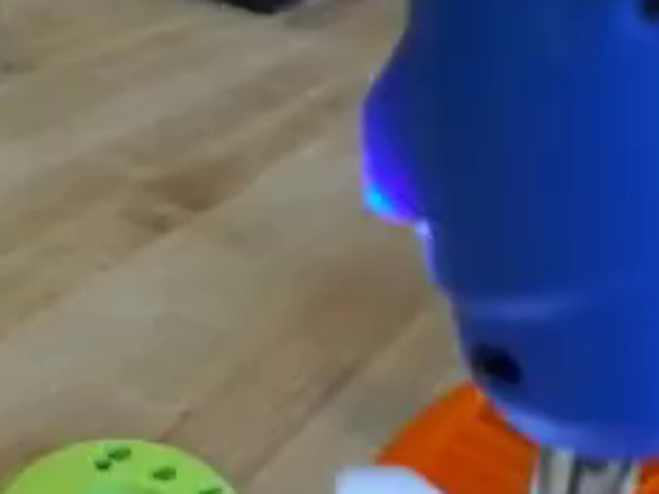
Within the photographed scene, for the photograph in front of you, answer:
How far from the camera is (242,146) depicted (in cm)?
67.9

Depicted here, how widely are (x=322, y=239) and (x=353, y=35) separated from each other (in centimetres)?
35.5

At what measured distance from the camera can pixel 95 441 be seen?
0.386 metres

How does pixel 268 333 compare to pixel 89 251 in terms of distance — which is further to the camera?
pixel 89 251

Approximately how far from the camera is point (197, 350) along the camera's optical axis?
0.481 metres

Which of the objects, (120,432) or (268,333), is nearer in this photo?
(120,432)

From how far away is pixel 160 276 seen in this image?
0.529 metres

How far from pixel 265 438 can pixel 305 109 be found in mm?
365

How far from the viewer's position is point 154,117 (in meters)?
0.698

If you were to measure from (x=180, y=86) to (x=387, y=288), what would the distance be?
27.1cm

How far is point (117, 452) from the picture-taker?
384 millimetres

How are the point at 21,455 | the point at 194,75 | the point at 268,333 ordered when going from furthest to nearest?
the point at 194,75 → the point at 268,333 → the point at 21,455

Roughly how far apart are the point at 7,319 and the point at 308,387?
14.5 cm

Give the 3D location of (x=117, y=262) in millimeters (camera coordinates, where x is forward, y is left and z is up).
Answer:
(536, 110, -8)

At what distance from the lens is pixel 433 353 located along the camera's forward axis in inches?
20.12

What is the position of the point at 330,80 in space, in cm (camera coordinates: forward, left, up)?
(80.2, 0.0, 12.5)

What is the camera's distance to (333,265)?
568 millimetres

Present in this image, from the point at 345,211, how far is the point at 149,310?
164 millimetres

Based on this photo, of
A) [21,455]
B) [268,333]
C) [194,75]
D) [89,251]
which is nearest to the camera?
[21,455]

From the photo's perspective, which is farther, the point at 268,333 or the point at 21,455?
the point at 268,333

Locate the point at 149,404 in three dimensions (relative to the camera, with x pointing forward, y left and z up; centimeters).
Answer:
(44.0, 7.8, -6.8)

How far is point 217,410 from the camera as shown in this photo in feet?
1.463

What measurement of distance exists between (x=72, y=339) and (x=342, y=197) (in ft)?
0.733
